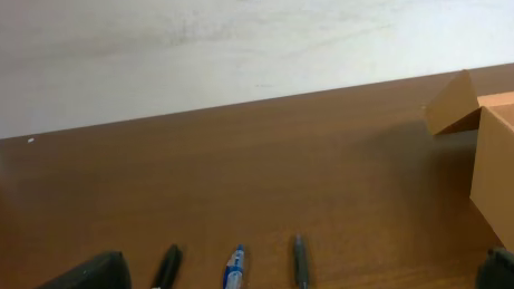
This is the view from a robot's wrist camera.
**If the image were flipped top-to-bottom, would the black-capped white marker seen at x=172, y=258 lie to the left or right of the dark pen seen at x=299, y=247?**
left

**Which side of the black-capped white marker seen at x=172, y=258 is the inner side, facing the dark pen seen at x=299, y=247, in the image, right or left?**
right

